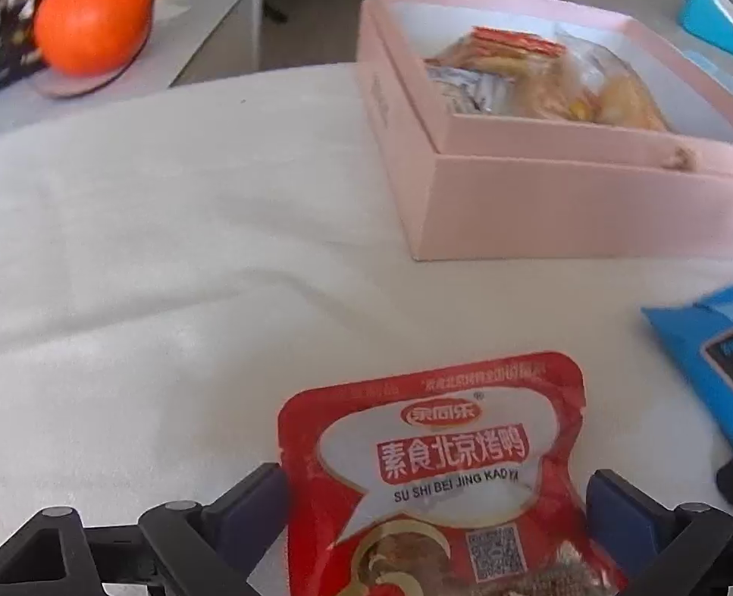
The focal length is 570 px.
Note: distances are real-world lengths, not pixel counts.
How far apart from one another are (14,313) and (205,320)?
8.3cm

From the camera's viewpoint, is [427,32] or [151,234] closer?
[151,234]

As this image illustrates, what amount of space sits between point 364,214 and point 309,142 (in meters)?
0.066

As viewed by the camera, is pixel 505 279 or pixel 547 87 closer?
pixel 505 279

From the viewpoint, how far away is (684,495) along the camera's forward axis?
0.524ft

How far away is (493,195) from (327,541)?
0.455 ft

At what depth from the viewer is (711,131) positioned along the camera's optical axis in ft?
0.936

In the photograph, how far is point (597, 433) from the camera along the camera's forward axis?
17.7 cm

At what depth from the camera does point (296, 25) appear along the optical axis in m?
1.852

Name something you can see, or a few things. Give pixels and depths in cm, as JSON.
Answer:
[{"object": "red snack packet", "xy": [434, 447], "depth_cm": 13.5}, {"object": "white tablecloth", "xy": [93, 294], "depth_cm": 20.4}, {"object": "orange pumpkin pot", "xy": [91, 21], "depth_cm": 54.0}]

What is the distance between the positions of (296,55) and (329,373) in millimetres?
1663

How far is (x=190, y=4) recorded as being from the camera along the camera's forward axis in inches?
32.29

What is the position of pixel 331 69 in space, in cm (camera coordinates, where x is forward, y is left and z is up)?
(35.5, 2.6, 15.2)

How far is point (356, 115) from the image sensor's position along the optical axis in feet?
1.025

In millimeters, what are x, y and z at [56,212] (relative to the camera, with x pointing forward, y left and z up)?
(238, 147, 42)

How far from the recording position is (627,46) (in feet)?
1.162

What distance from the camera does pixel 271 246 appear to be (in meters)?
0.229

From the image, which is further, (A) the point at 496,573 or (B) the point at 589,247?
(B) the point at 589,247
